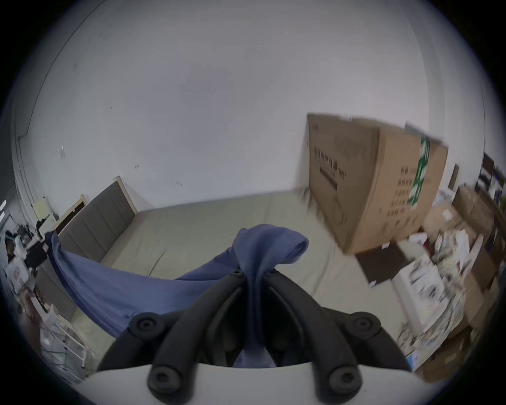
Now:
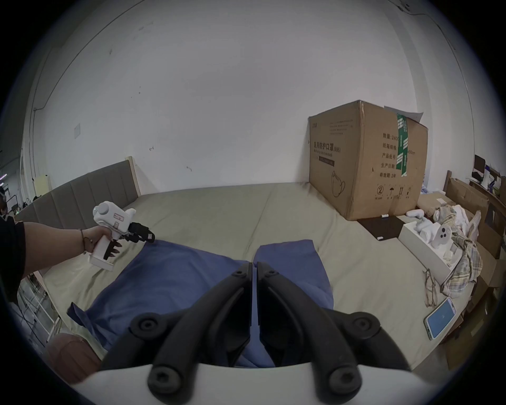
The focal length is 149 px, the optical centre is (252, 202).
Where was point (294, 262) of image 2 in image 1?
hidden
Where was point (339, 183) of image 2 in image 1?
[341, 213]
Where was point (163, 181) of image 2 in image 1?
[156, 197]
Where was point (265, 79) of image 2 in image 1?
[252, 72]
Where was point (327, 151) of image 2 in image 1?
[330, 168]
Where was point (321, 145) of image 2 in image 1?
[322, 156]
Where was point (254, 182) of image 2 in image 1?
[250, 191]
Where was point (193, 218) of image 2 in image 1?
[190, 255]
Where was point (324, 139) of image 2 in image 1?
[327, 151]
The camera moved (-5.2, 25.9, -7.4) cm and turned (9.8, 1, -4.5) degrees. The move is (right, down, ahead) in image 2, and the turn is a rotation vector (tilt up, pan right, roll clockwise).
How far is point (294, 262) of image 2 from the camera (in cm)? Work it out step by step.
Match in image 1: hidden, so can't triangulate
Estimated depth ≈ 38.3 cm
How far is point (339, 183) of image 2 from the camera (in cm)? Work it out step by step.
Match in image 1: (341, 213)
Lens distortion: too large to triangulate
Estimated depth ≈ 63.1 cm
